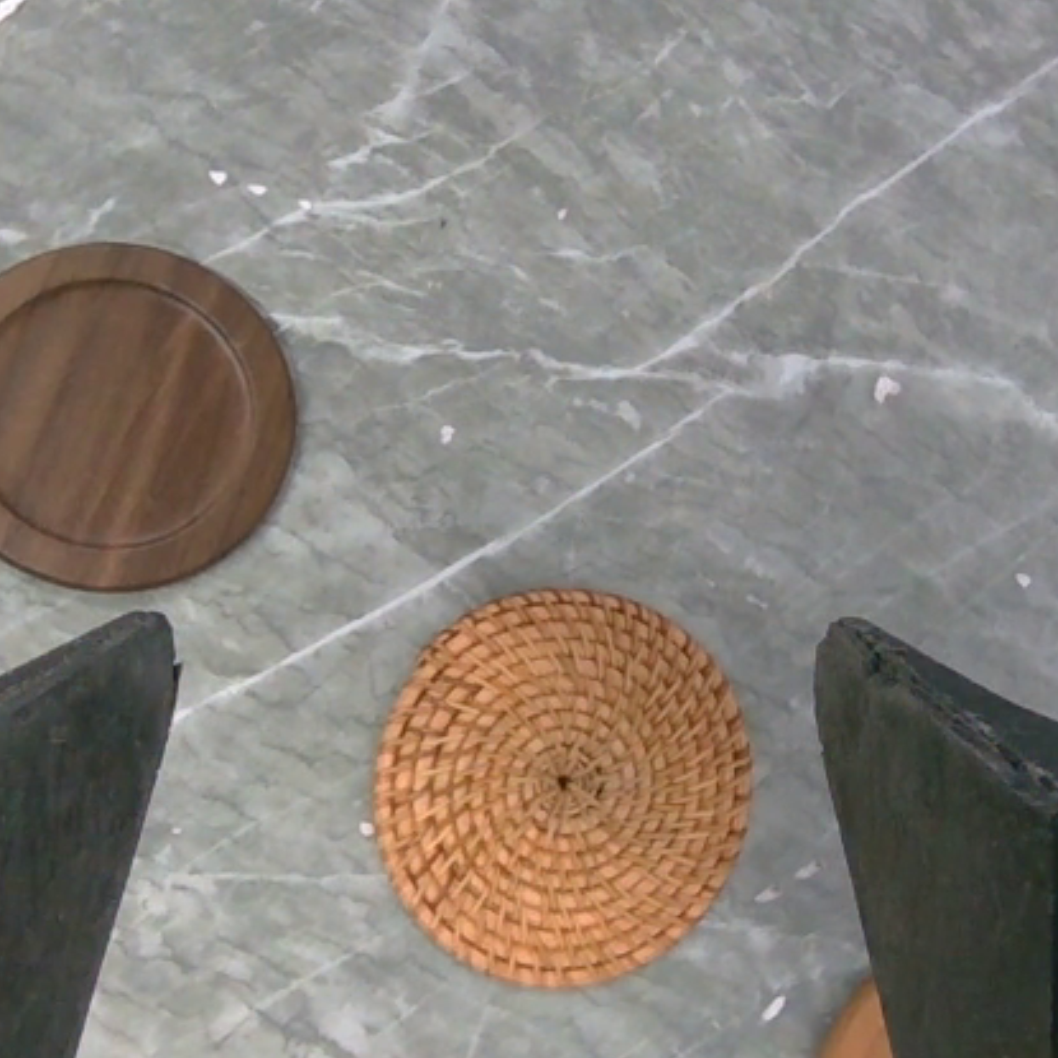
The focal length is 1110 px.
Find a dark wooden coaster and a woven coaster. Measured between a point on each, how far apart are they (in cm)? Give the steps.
Dark wooden coaster: pixel (113, 398), depth: about 28.2 cm
Woven coaster: pixel (564, 748), depth: about 30.3 cm
Offset in the image plane: about 14.9 cm
Depth offset = 30.3 - 28.2 = 2.1 cm
Total distance = sqrt(offset in the image plane^2 + depth offset^2) = sqrt(14.9^2 + 2.1^2) = 15.0 cm
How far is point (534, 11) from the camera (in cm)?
33.1
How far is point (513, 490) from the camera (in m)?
0.31
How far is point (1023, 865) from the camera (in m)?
0.09
